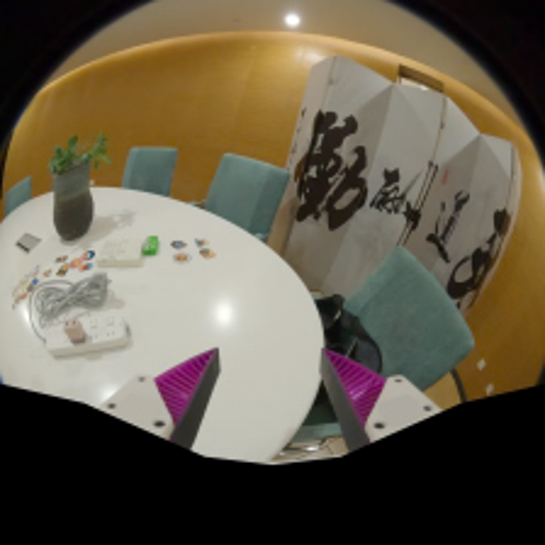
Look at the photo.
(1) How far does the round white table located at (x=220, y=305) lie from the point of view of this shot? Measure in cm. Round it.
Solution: 49 cm
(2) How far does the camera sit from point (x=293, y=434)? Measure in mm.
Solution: 287 mm
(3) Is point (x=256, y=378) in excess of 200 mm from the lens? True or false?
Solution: true
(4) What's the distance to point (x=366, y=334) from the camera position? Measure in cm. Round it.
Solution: 64 cm
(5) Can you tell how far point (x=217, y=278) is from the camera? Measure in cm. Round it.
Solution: 57 cm
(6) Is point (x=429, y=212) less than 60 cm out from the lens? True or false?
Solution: false
